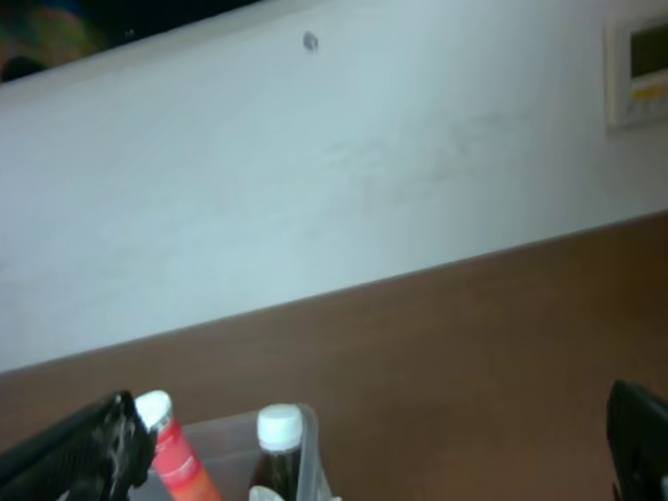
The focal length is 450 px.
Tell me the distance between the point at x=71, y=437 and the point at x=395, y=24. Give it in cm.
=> About 54.8 cm
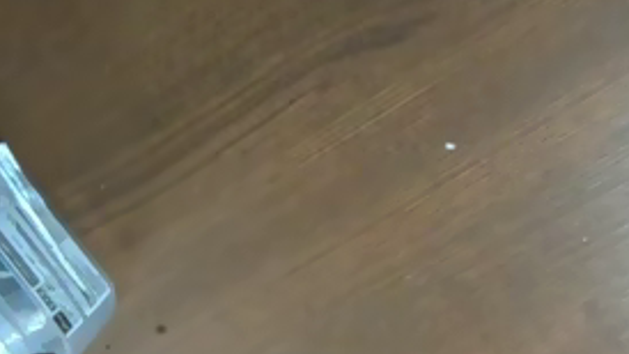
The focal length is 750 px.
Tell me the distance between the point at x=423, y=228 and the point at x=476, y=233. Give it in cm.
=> About 2.8 cm
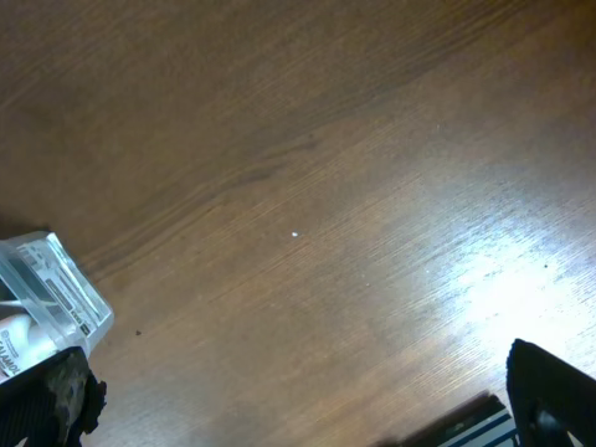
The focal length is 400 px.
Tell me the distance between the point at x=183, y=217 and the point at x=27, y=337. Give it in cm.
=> About 17.5 cm
